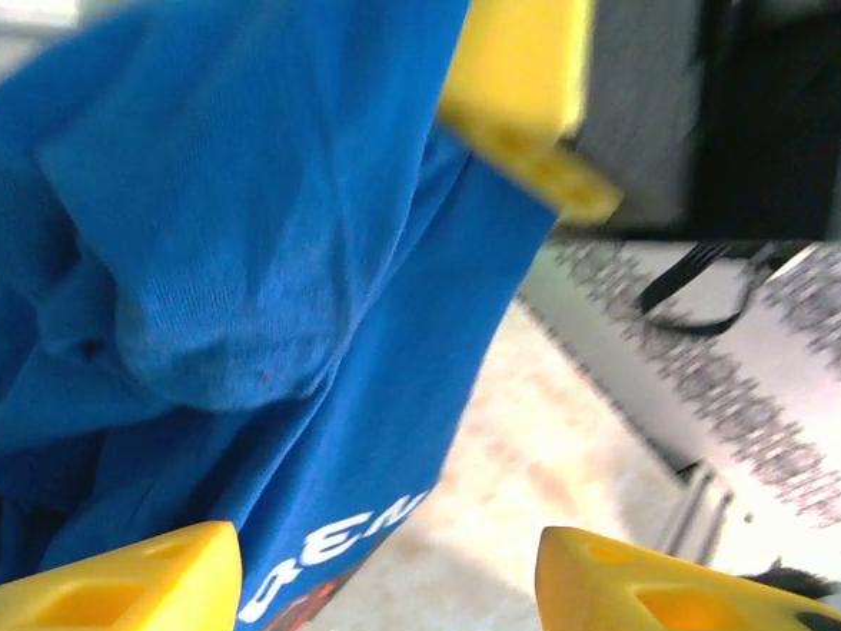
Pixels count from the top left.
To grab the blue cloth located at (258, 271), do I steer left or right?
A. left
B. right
A.
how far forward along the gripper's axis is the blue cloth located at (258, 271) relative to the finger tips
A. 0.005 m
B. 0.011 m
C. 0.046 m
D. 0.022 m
D.
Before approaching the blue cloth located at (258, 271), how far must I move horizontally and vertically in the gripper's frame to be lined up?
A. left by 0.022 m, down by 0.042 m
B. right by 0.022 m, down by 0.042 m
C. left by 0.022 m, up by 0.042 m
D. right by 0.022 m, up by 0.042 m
C.
